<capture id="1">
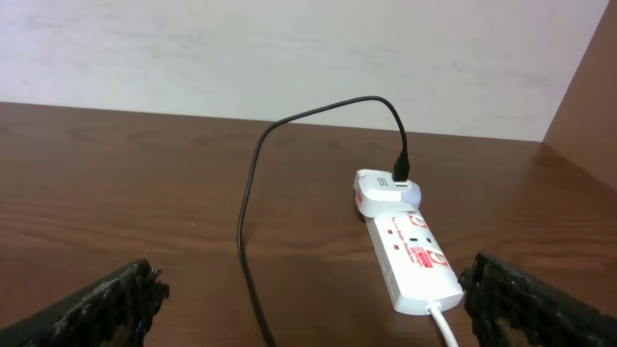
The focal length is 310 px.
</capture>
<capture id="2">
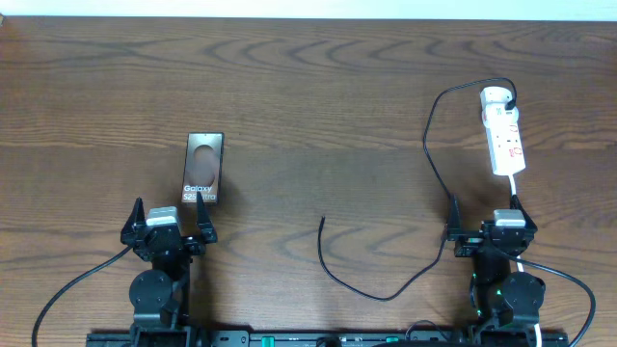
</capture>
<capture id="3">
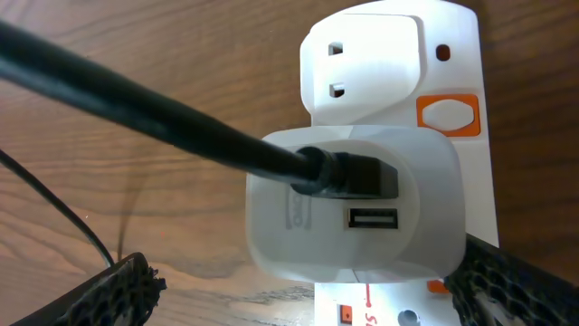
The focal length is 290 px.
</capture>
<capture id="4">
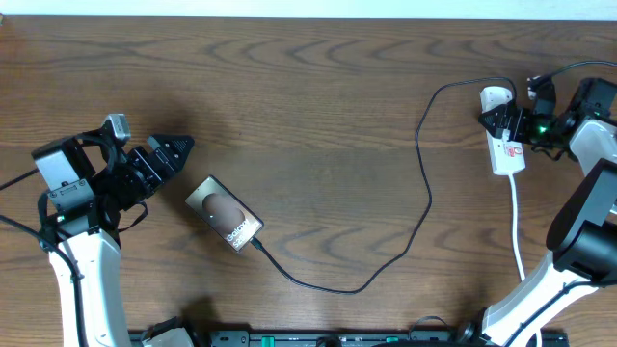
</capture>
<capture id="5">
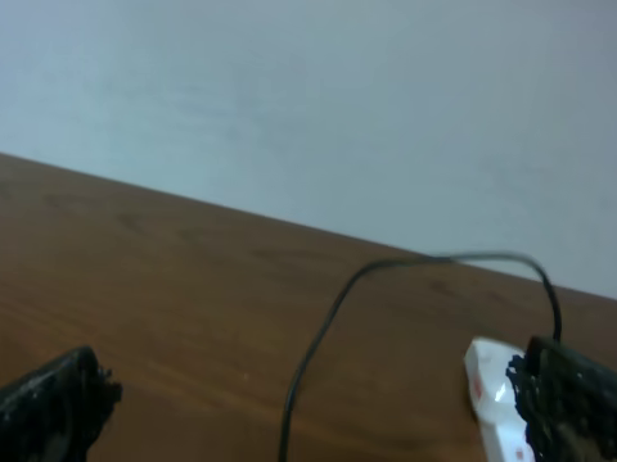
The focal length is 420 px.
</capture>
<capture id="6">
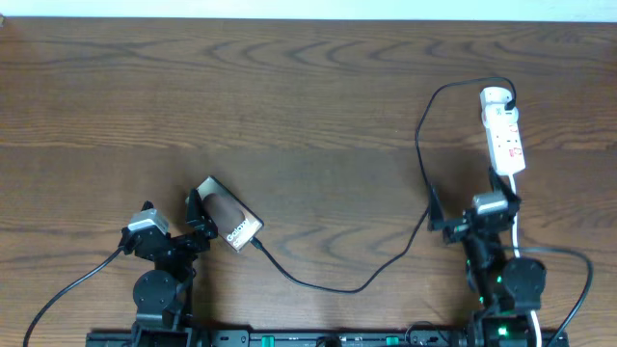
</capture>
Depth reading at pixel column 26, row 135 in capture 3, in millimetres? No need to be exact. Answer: The camera is 277 mm from pixel column 26, row 135 in capture 3.
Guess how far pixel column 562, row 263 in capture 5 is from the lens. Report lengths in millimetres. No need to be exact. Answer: Somewhere near 597 mm.
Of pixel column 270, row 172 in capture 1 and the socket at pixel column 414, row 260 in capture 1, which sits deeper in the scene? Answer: Pixel column 270, row 172 in capture 1 is further.
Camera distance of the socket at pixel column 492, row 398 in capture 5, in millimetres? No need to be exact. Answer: 316 mm.
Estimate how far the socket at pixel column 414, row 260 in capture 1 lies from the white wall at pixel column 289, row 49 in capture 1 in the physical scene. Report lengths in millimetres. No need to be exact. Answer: Around 418 mm.
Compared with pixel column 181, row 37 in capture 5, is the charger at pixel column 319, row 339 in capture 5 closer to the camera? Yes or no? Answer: yes
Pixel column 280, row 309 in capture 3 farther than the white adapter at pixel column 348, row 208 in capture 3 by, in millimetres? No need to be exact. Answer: Something like 66 mm.
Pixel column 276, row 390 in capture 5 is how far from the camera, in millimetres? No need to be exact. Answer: Maybe 346 mm.
